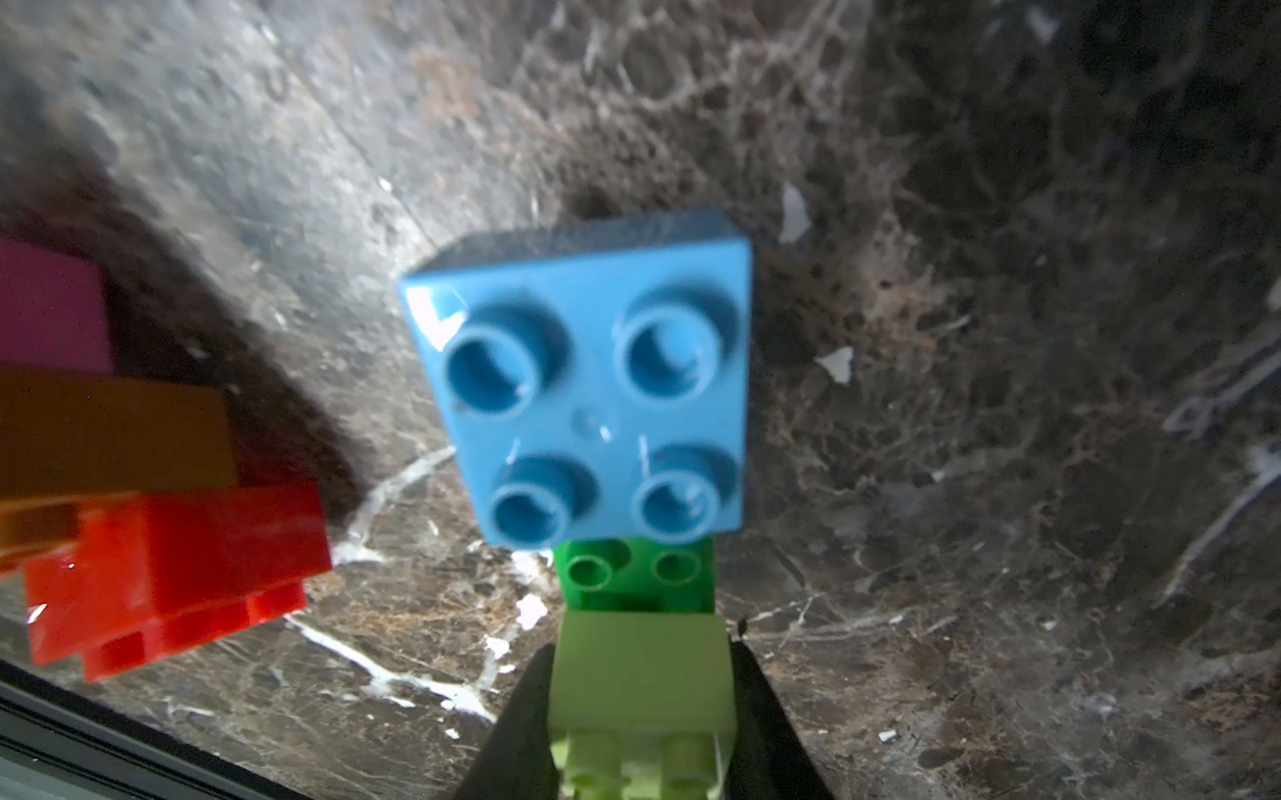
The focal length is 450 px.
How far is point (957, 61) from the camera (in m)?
0.063
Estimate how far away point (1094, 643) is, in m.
0.133
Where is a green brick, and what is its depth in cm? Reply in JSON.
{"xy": [642, 726], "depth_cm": 7.3}
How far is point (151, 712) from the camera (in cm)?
15.7
